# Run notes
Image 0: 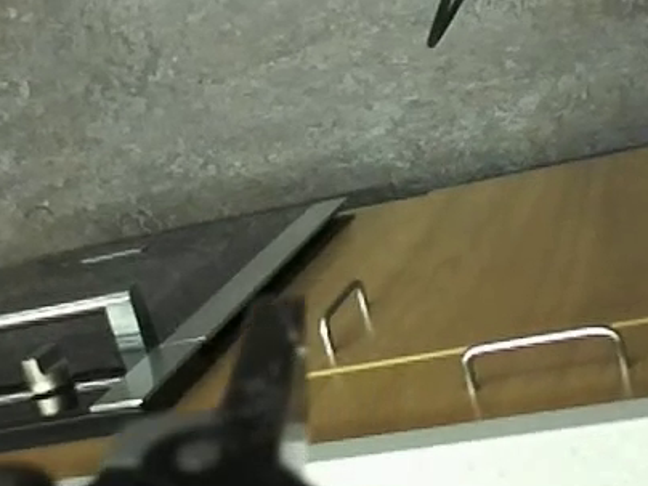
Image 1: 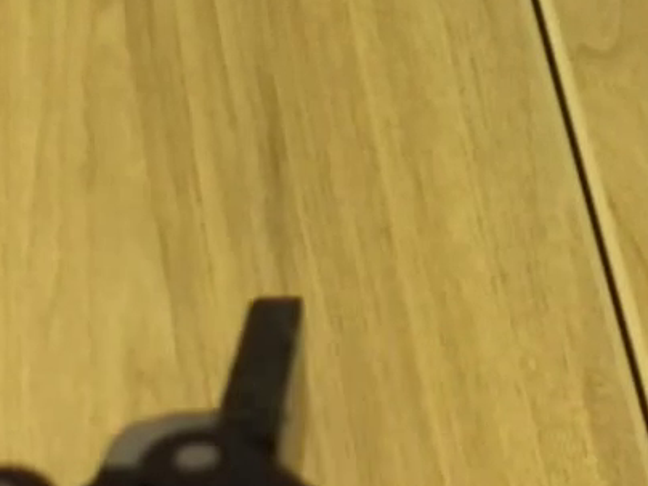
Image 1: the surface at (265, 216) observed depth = 1 foot
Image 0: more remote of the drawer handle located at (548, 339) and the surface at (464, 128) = the surface at (464, 128)
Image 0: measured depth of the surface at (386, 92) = 5 feet
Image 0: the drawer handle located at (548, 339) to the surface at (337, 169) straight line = 3 feet
